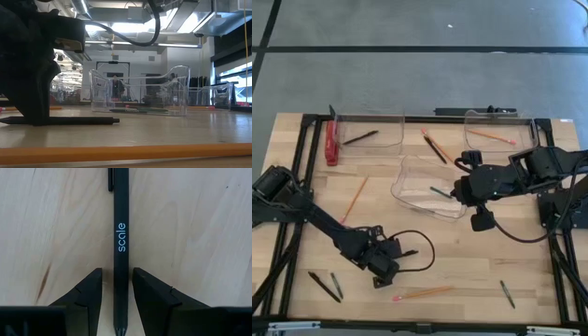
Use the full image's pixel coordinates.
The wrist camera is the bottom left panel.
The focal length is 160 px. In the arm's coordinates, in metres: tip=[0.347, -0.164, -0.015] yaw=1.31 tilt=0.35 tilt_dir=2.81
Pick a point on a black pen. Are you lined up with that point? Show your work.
Black pen: at (121, 234)
Where the gripper would land: (117, 278)
Gap right in the picture ≈ 0.001 m
Gap up in the picture ≈ 0.029 m
Picture right, in the arm's axes = (cos(yaw), sin(yaw)) = (cos(1.31), sin(1.31)) = (0.258, 0.966)
Picture up, in the arm's axes = (-sin(yaw), cos(yaw)) = (-0.966, 0.258)
Move = gap right · picture right + gap up · picture up = 0.001 · (0.258, 0.966) + 0.029 · (-0.966, 0.258) = (-0.028, 0.008) m
Target = tip + move = (0.347, -0.164) + (-0.028, 0.008) = (0.319, -0.156) m
Length of the move = √((-0.028)² + 0.008²) = 0.029 m
Lined up (within 0.02 m)? 0.029 ≥ 0.02, so no
